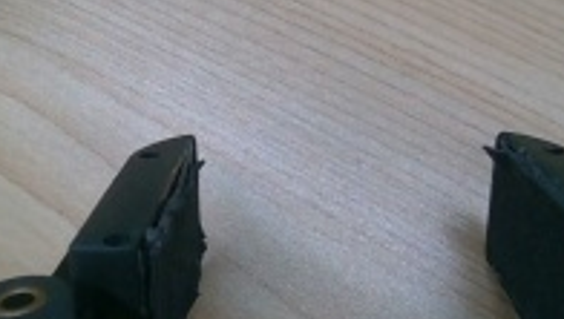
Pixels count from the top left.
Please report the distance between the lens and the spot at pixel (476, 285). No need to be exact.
Roughly 11 centimeters from the viewpoint.
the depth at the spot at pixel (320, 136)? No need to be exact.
Somewhere near 12 centimeters.
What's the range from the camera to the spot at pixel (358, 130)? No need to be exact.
12 centimeters.
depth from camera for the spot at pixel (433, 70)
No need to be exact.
13 centimeters or so.
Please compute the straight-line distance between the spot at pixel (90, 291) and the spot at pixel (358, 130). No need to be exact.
I get 7 centimeters.
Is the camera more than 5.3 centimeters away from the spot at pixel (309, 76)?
yes
